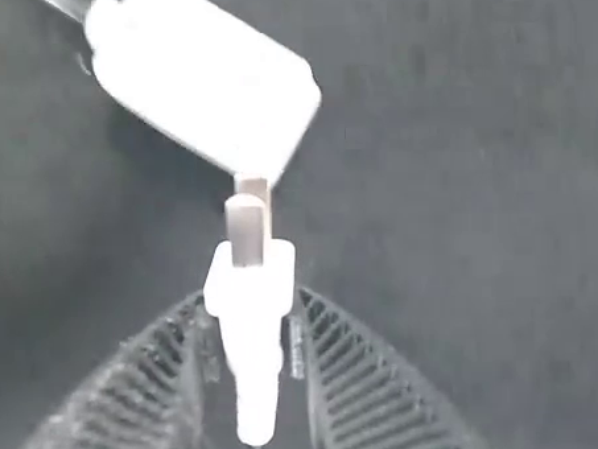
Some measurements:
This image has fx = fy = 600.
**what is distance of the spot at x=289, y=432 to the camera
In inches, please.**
6.6 in.

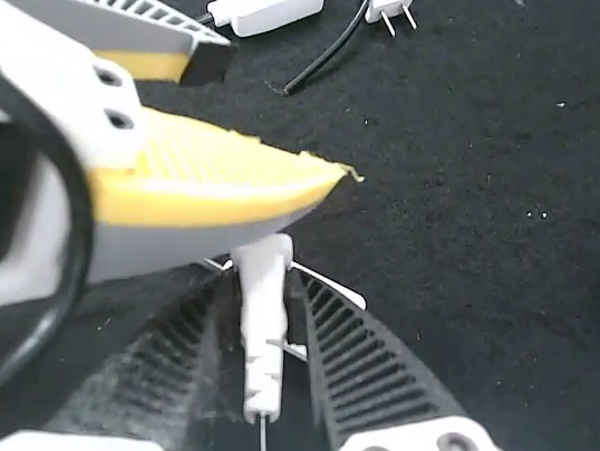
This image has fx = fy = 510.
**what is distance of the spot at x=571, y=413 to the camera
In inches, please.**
7.9 in.

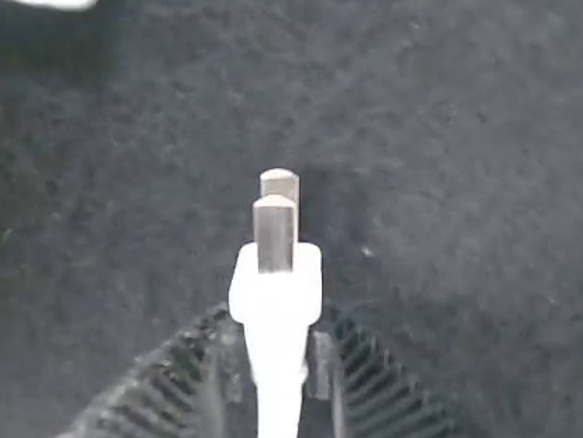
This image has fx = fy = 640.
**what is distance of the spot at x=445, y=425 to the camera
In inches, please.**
3.6 in.

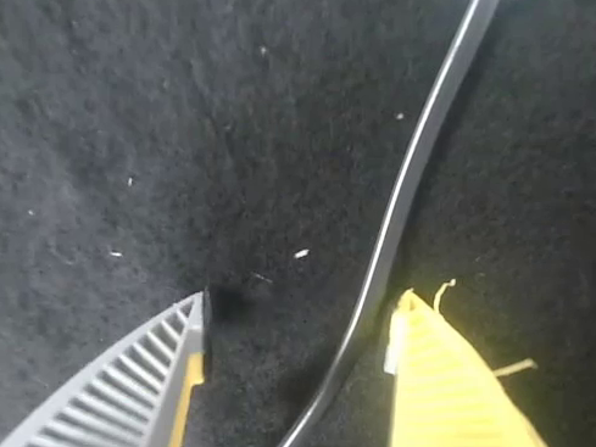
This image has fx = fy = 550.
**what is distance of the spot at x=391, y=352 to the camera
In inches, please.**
4.7 in.

